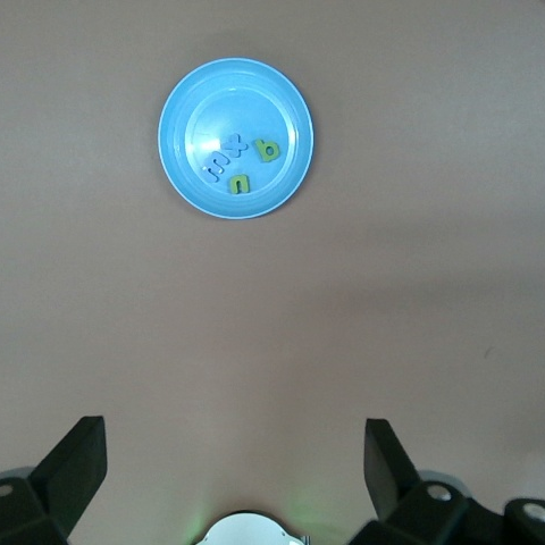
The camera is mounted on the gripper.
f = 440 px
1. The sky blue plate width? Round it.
Approximately 20 cm.
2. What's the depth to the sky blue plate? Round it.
Approximately 57 cm.
